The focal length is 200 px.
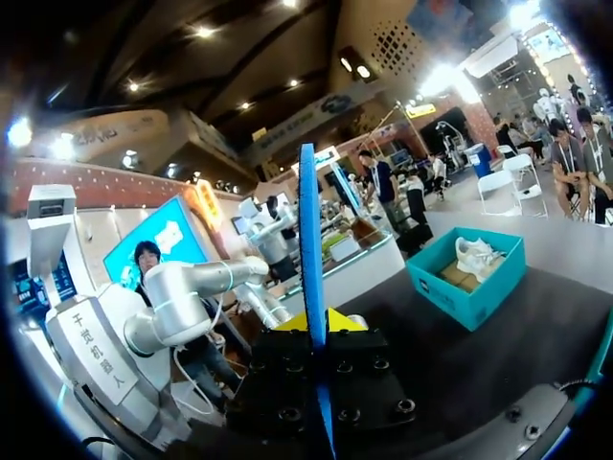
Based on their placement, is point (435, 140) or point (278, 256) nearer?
point (278, 256)

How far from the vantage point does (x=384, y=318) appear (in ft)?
2.297

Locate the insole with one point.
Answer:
[311,249]

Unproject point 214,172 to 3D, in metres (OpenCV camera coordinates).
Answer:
(-3.301, -1.975, 5.430)

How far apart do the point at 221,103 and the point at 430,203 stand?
20.494ft

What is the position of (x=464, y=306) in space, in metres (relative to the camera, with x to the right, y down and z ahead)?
(0.375, 0.184, 0.405)

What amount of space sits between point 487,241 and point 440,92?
6717mm

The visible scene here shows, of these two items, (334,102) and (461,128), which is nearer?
(461,128)

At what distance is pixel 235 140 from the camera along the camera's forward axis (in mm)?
6194

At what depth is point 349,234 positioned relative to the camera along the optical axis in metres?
1.582

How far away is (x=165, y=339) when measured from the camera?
302mm

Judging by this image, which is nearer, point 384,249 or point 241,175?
point 384,249

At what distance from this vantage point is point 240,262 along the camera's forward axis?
637mm

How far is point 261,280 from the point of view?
72.7 centimetres

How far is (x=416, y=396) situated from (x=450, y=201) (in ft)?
13.682

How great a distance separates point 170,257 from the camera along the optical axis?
1.211m

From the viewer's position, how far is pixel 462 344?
38.3 centimetres

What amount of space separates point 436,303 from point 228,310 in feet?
7.036
